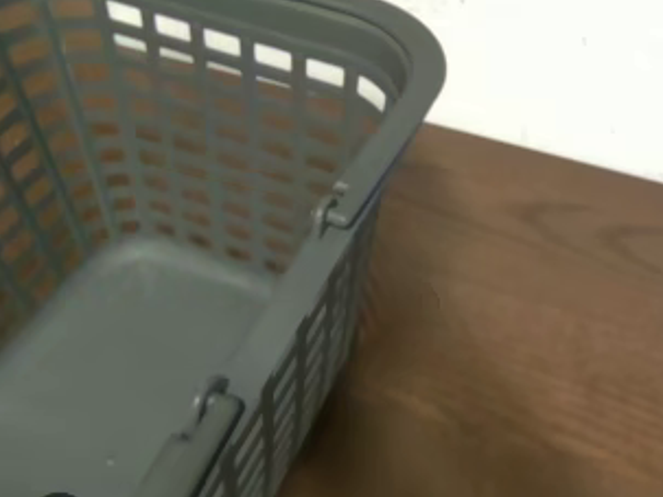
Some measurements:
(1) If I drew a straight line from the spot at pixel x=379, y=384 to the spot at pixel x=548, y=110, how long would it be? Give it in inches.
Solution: 13.4 in
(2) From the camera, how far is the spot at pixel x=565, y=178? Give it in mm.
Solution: 714 mm
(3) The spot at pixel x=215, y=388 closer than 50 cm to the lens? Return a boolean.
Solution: true
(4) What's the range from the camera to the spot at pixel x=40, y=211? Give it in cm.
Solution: 53.7 cm
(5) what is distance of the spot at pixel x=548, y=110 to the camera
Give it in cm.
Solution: 70.7 cm
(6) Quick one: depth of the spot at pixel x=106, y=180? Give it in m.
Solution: 0.566 m
